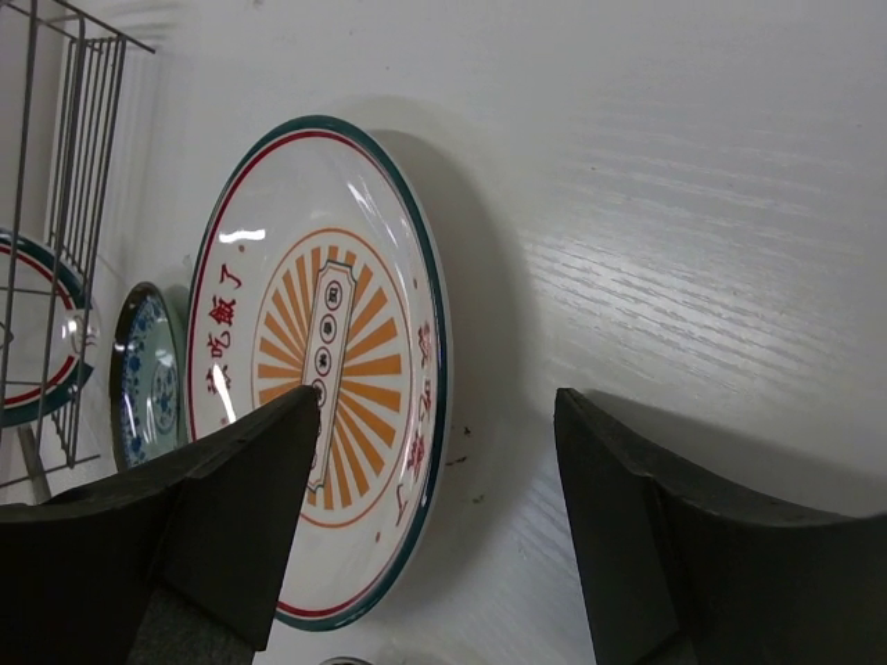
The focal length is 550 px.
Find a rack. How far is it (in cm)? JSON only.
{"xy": [100, 96], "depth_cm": 52.9}
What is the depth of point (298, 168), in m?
0.231
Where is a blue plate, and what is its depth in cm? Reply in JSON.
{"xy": [146, 356], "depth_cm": 40.0}
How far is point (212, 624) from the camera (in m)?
0.085
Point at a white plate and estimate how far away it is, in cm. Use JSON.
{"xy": [319, 290], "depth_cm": 23.3}
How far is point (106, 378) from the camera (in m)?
0.504
